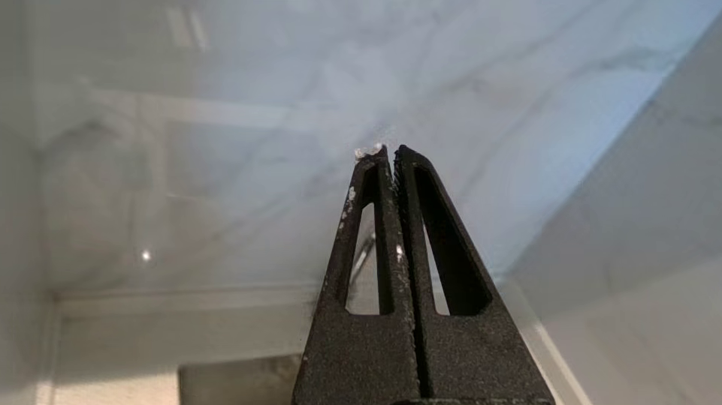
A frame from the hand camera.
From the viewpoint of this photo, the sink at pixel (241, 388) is 772 mm away.
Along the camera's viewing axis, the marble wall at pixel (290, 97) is 565 mm out.
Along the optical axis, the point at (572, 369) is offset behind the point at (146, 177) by 330 mm.
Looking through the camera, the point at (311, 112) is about 590 mm away.
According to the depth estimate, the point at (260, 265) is 791 mm from the camera.
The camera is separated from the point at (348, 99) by 592 mm.
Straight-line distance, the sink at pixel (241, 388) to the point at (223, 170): 368 mm.
